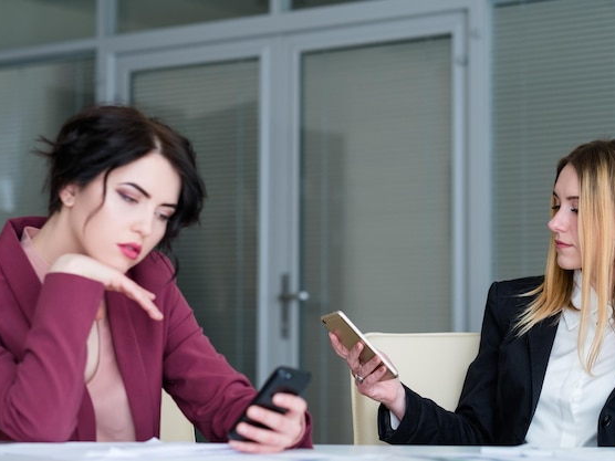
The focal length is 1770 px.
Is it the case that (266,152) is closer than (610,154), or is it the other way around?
(610,154)

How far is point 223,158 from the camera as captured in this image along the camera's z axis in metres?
8.05

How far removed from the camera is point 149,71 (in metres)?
8.40

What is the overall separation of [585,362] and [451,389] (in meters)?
0.35

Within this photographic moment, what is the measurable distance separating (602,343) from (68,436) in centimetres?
159

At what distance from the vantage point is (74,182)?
9.46ft

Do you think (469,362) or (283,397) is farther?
(469,362)

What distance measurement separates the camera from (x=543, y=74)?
269 inches

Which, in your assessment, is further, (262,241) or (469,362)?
(262,241)

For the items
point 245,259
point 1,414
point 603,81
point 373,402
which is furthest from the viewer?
point 245,259

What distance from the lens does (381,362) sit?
3.47m

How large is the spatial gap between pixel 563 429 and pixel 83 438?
4.37 feet

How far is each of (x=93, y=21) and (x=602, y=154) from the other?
499cm

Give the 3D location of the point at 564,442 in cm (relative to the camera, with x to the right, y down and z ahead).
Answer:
(55, 46, 382)

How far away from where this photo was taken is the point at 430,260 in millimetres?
7163

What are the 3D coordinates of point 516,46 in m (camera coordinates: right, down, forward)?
(0.81, -0.72, 6.92)

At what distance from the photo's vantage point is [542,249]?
22.1ft

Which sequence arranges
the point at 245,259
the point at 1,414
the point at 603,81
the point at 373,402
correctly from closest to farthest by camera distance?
the point at 1,414 → the point at 373,402 → the point at 603,81 → the point at 245,259

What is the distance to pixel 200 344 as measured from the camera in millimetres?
3312

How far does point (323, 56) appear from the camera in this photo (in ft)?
25.2

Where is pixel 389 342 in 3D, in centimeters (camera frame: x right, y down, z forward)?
(19, 25, 402)

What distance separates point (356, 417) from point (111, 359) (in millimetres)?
1076

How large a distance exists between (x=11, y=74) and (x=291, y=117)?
6.49 feet
